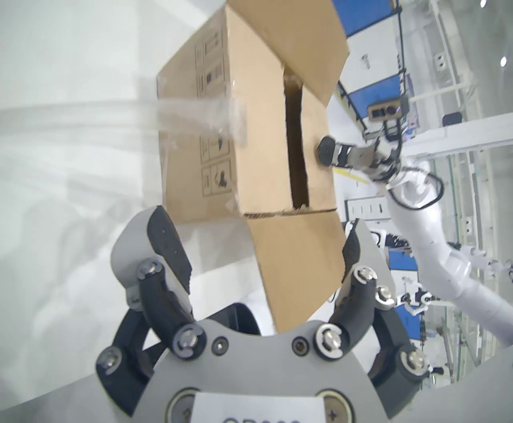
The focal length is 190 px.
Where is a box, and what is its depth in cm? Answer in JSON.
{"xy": [278, 57], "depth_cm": 27.1}
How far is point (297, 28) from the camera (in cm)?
26.3
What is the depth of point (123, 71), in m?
0.25
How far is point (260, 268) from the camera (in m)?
0.17
